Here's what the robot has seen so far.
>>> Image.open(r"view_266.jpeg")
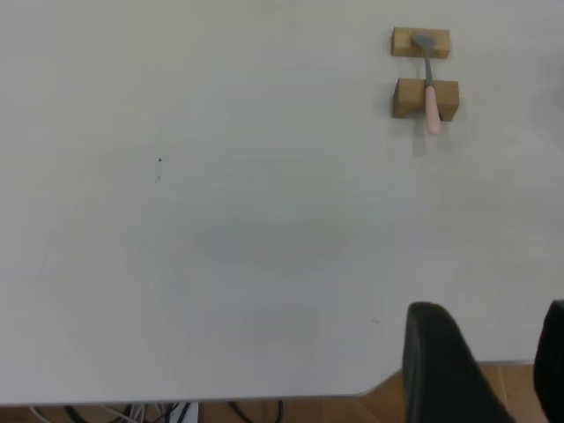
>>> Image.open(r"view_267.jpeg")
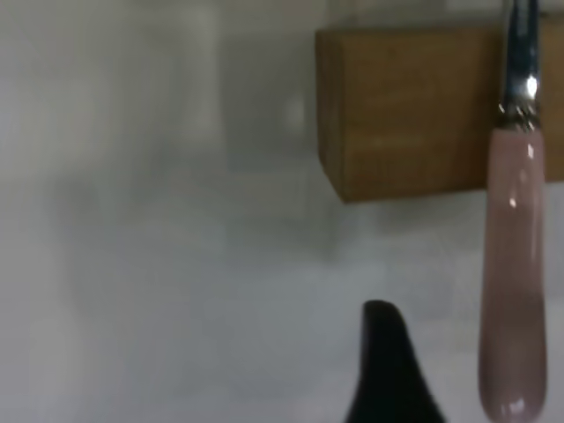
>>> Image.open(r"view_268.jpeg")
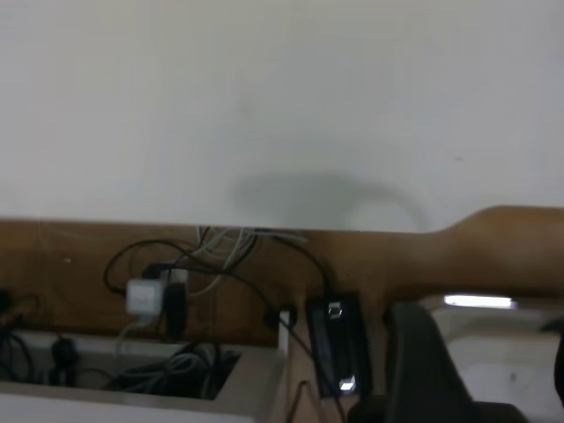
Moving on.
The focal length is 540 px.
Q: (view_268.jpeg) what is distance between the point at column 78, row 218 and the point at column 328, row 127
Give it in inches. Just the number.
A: 9.2
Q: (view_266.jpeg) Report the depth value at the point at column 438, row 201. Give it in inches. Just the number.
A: 20.7
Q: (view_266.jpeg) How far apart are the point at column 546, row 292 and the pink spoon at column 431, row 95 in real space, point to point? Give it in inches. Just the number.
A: 8.4
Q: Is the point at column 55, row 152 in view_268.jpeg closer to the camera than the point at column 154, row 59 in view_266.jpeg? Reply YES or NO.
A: YES.
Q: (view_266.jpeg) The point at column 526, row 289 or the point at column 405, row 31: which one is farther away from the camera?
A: point at column 405, row 31
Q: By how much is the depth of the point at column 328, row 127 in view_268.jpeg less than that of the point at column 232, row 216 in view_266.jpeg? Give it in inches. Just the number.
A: 3.0
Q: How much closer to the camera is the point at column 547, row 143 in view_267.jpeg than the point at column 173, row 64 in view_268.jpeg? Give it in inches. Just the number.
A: 13.6
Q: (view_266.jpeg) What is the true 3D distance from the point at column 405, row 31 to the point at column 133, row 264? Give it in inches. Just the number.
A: 15.1
